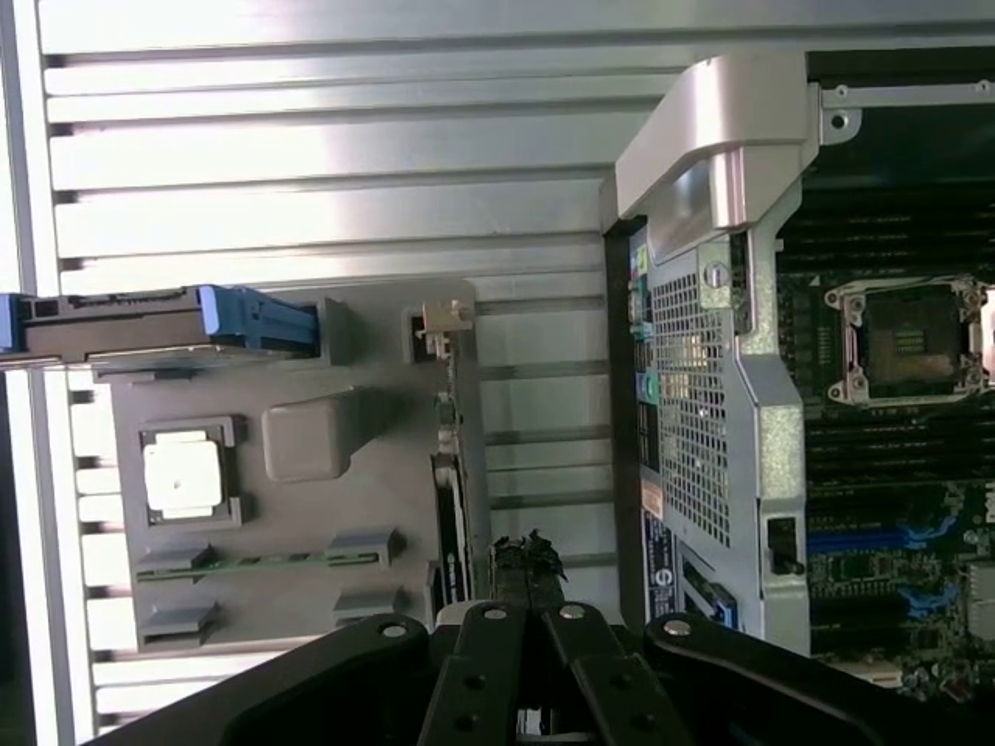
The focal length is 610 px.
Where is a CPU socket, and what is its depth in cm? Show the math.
Position in the image: (913, 342)
Endpoints: (843, 343), (983, 339)
Size in the image = sqrt((983 - 843)^2 + (343 - 339)^2) = 140 px
Actual size ≈ 8.3 cm
Depth = focal length * actual size / size in the image = 610 * 8.3 / 140 = 36.2 cm
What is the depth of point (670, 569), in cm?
36.0
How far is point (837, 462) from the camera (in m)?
0.36
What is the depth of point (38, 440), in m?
0.36
